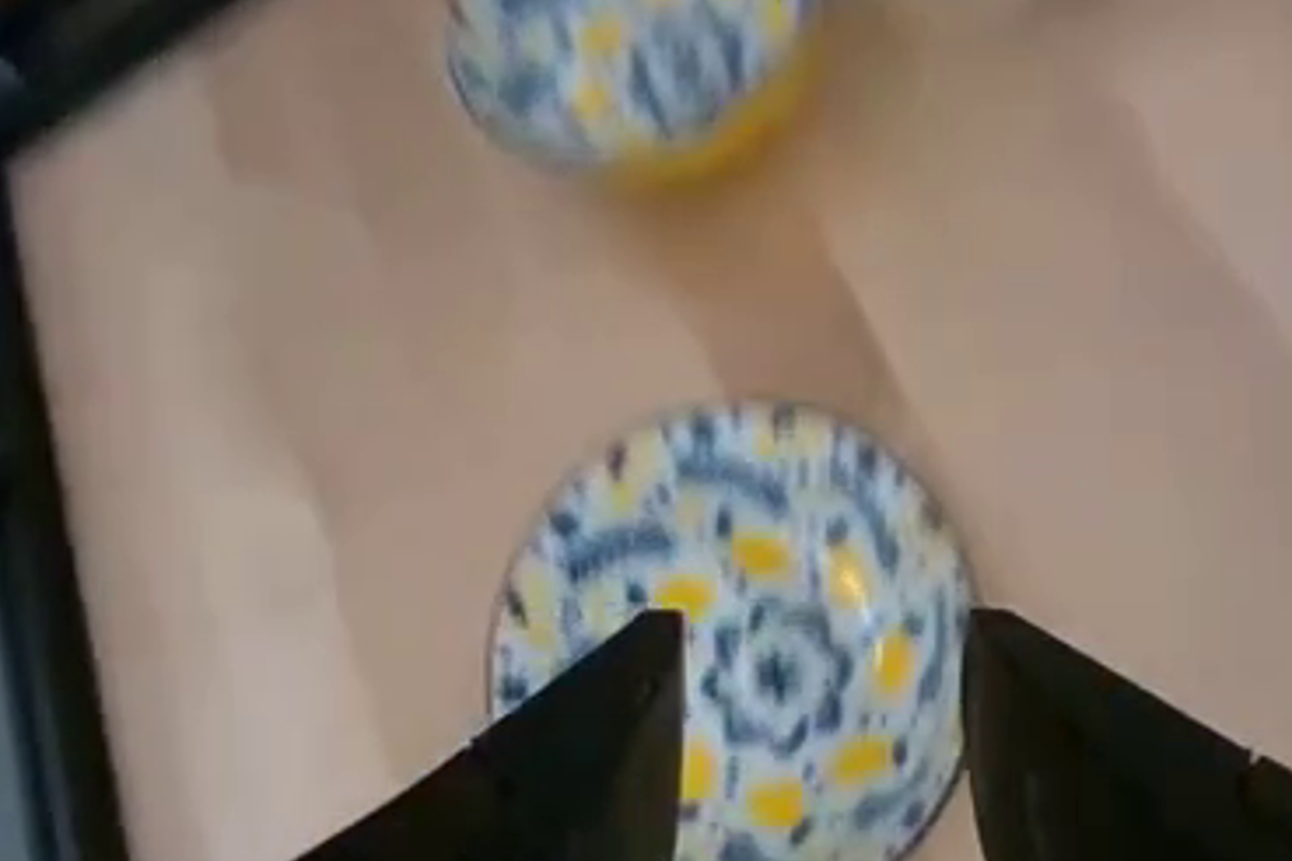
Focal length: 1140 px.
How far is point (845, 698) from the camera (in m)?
0.297
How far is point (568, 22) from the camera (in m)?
0.373
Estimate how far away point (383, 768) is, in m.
0.353
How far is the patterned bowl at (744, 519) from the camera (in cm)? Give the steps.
Physical size ≈ 12.3 cm
Edges: (589, 462), (913, 843)
Size in the image = √((913 − 589)² + (843 − 462)²) = 500 px
Distance = focal length × physical size ÷ size in the image = 1140 × 12.3 ÷ 500 = 28.0 cm
